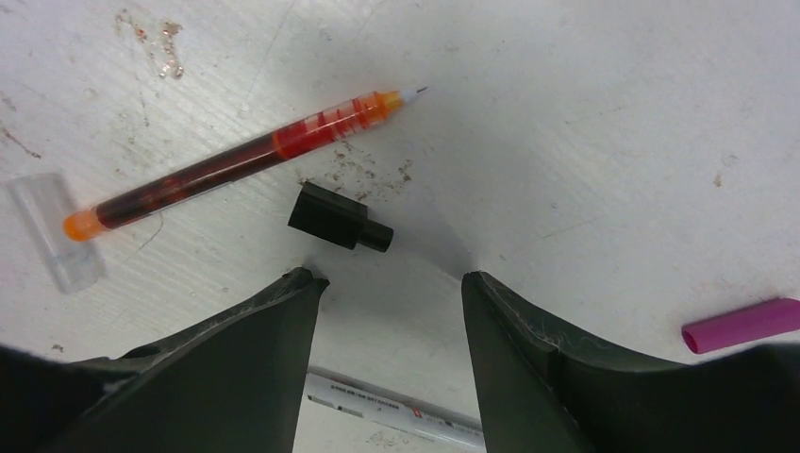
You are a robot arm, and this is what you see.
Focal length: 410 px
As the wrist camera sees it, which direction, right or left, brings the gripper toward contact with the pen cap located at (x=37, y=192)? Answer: Left.
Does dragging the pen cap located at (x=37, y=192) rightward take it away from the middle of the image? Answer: No.
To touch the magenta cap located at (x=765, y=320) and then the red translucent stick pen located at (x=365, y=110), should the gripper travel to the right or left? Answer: Left.
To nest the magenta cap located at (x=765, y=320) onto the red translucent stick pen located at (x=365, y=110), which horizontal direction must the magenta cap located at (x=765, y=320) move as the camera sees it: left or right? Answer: Left.
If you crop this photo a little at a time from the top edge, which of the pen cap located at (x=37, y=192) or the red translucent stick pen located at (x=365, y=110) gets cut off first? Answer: The red translucent stick pen.
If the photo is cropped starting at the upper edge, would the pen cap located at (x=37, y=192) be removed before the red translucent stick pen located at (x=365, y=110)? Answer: No.
